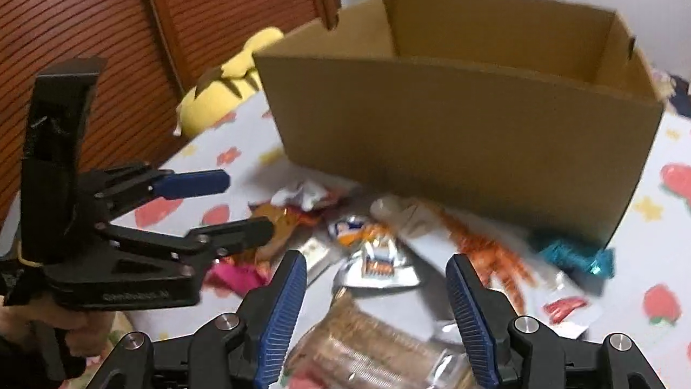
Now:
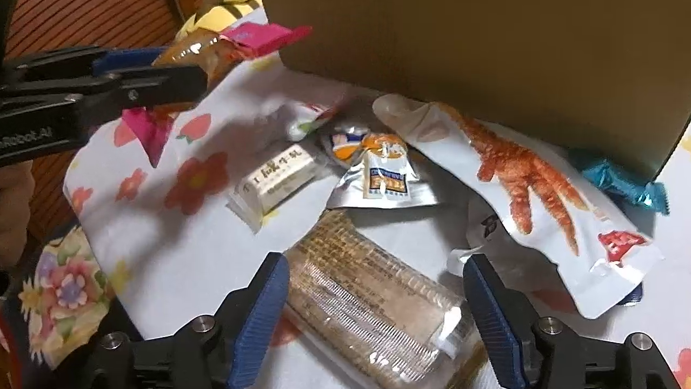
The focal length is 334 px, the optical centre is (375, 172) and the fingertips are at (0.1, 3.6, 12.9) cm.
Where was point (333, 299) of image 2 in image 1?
[353, 361]
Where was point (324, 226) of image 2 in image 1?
[338, 309]
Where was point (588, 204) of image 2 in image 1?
[539, 281]
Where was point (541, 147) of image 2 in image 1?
[505, 235]
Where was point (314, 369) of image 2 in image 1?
out of view
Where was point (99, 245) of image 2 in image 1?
[141, 324]
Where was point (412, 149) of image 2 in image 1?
[400, 240]
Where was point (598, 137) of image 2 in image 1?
[553, 220]
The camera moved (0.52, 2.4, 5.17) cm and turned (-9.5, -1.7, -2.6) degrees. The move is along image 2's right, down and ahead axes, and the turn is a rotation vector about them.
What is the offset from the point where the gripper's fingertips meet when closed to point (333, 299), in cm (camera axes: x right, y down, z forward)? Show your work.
Same point in image 1: (353, 361)
Lens distortion: too large to triangulate
Depth ≈ 11.9 cm
Right of the camera ≈ -1.6 cm
Down from the camera ≈ 4.8 cm
From the fingertips = (right, down, depth) − fingertips = (-1.6, 4.8, 11.9) − (0.1, 3.6, 12.9) = (-1.7, 1.2, -1.0) cm
If I closed now, would that point be between the fingertips? yes
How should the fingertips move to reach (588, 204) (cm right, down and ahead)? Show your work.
Same point in image 1: (539, 281)
Lens distortion: too large to triangulate
Depth ≈ 11.6 cm
Right of the camera ≈ 8.7 cm
Down from the camera ≈ 1.3 cm
From the fingertips = (right, down, depth) − fingertips = (8.7, 1.3, 11.6) − (0.1, 3.6, 12.9) = (8.6, -2.3, -1.3) cm
If I closed now, would that point be between the fingertips? no
